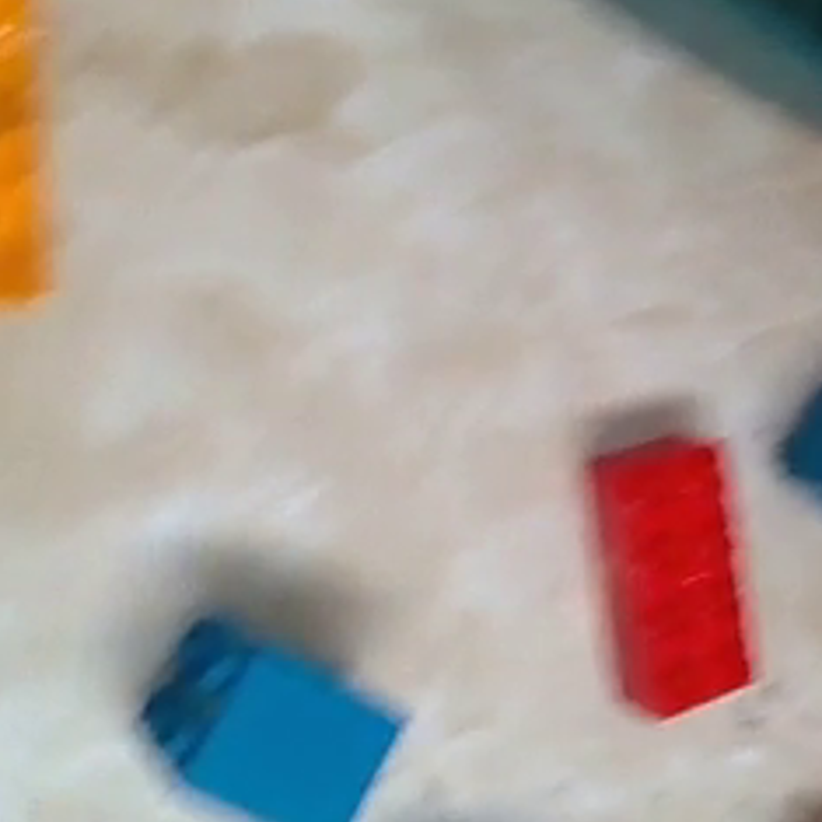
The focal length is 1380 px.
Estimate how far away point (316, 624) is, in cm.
31.0
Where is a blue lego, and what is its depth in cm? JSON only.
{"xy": [260, 725], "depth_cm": 27.1}
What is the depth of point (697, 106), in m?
0.359
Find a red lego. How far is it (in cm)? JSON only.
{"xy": [659, 494], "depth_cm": 33.3}
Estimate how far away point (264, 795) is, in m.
0.272
